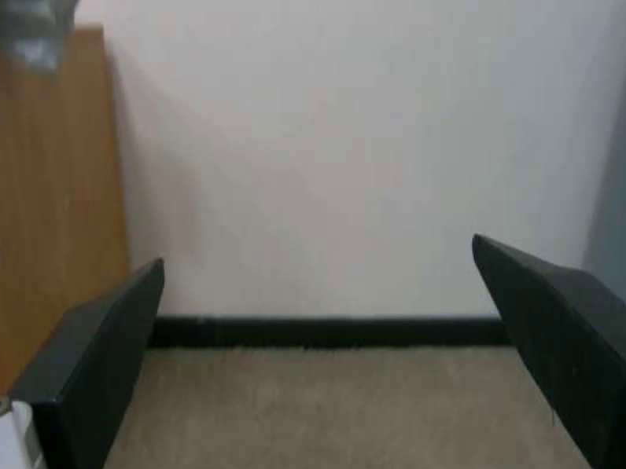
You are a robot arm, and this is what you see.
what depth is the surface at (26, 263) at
Approximately 39.3 cm
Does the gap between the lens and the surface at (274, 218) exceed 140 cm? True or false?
False
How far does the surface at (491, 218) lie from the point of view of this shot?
Approximately 70.4 cm
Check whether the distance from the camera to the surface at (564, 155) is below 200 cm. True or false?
True
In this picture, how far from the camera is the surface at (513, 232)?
Approximately 71.5 cm
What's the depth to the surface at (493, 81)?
Approximately 63.6 cm
